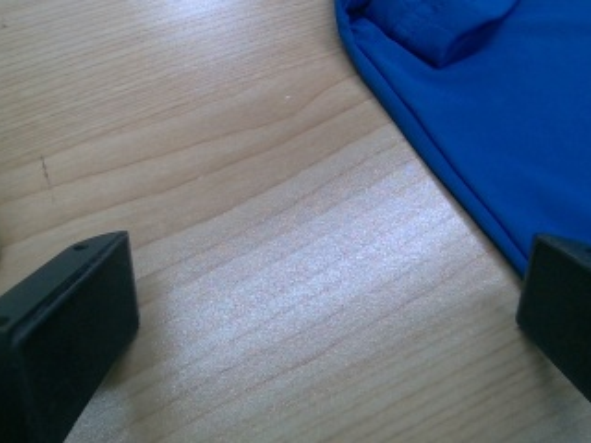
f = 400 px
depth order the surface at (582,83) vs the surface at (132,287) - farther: The surface at (582,83)
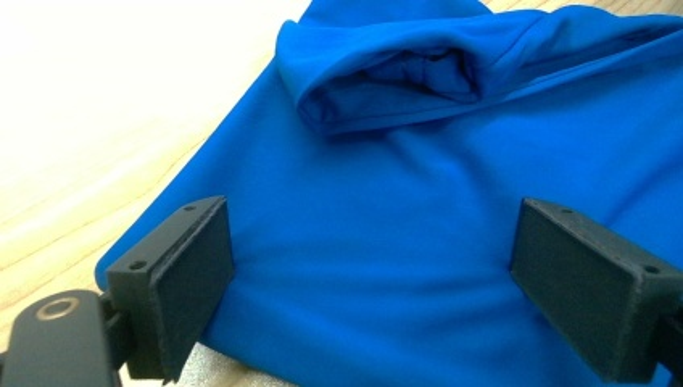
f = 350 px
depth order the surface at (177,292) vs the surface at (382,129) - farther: The surface at (382,129)
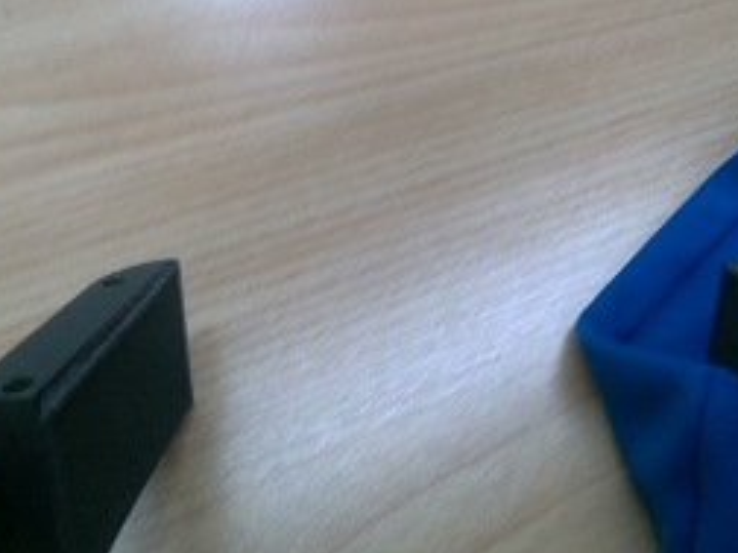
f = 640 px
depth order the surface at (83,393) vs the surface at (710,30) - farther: The surface at (710,30)
